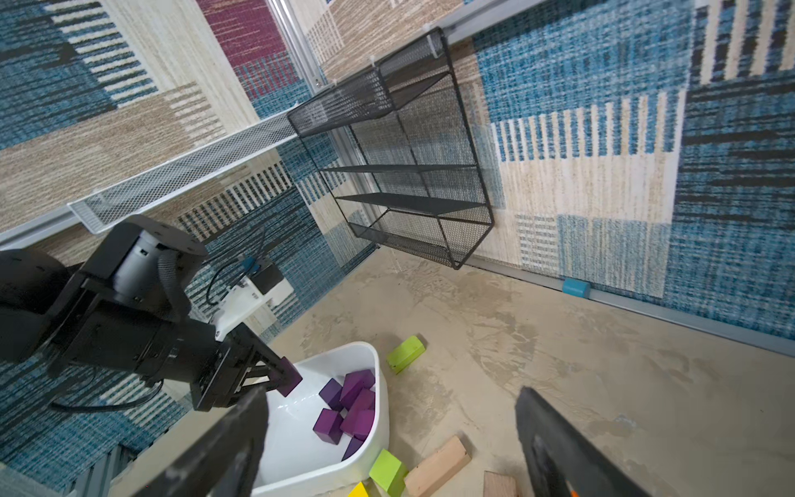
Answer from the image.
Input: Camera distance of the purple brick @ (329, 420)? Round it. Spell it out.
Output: fifteen inches
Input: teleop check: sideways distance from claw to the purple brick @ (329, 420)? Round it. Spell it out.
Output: four inches to the left
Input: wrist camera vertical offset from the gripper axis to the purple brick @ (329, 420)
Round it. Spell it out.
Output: eleven inches down
